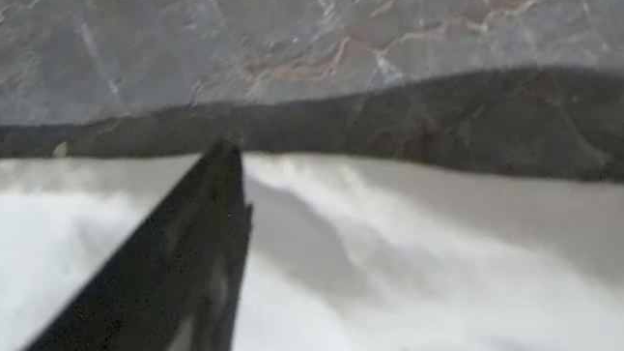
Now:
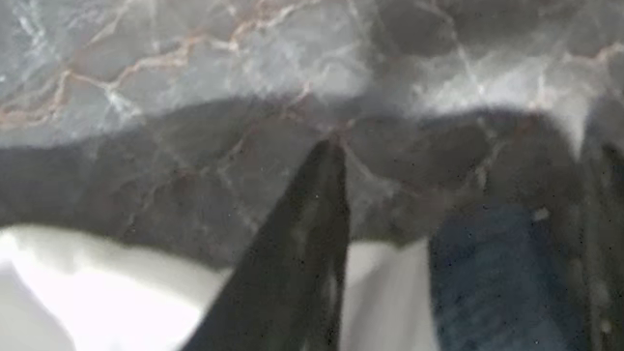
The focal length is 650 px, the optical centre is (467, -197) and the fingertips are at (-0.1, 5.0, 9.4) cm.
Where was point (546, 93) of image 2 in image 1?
out of view
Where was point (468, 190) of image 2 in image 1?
out of view
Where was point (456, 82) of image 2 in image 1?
out of view
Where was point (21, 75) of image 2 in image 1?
[311, 38]
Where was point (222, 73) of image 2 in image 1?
[472, 49]
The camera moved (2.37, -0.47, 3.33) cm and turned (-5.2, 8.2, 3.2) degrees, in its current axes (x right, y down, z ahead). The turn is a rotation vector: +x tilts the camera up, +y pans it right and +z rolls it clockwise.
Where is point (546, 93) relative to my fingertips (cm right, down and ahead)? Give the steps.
Match in image 1: out of view, so can't triangulate
Depth ≈ 9.6 cm
Right of the camera ≈ 1.2 cm
Down from the camera ≈ 4.0 cm
Offset = (right, down, depth) - fingertips = (1.2, 4.0, 9.6) - (-0.1, 5.0, 9.4) = (1.3, -1.0, 0.2) cm
Between the fingers? maybe
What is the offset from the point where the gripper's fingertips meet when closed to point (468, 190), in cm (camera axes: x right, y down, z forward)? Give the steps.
Match in image 1: out of view, so can't triangulate
Depth ≈ 10.2 cm
Right of the camera ≈ 0.0 cm
Down from the camera ≈ 5.7 cm
Offset = (right, down, depth) - fingertips = (0.0, 5.7, 10.2) - (-0.1, 5.0, 9.4) = (0.1, 0.7, 0.8) cm
Between the fingers? yes
